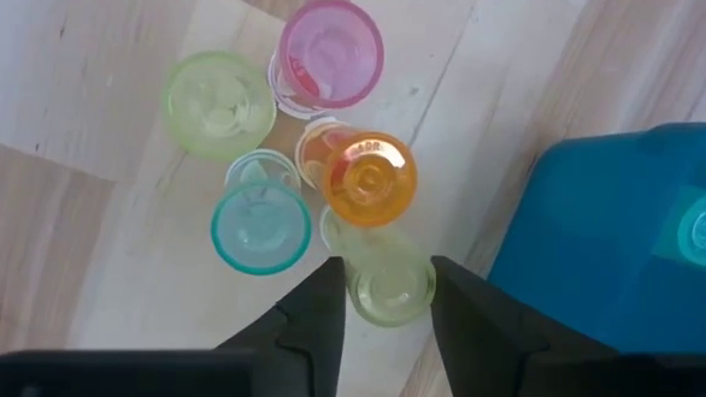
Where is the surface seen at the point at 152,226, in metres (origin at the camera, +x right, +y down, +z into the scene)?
(-0.072, 0.010, 0.139)

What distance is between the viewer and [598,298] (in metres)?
0.12

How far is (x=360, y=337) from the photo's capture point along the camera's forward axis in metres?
0.17

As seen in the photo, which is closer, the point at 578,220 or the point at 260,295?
the point at 578,220

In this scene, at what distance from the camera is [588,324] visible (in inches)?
4.55

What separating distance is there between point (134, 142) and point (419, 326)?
135 millimetres

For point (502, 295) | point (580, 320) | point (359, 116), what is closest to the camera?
point (502, 295)

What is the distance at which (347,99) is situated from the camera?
8.5 centimetres

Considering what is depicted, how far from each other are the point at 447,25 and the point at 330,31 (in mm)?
83

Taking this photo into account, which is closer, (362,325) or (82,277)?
(82,277)

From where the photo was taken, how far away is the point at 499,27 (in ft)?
0.50

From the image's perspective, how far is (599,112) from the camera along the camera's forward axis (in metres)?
0.17

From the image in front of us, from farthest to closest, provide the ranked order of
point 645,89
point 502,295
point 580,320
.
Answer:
point 645,89 > point 580,320 > point 502,295

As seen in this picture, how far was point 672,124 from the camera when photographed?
0.12m

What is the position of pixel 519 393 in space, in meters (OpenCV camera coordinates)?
(0.026, 0.031, 0.060)

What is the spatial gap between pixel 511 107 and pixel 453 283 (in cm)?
10.1

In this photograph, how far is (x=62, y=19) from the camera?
0.12 meters

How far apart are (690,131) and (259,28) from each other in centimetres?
13.5

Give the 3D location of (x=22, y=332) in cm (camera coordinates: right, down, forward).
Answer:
(-11.7, 4.7, 13.6)

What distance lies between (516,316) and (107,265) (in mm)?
135

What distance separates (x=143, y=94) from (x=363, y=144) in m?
0.09

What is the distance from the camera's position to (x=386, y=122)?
150 mm
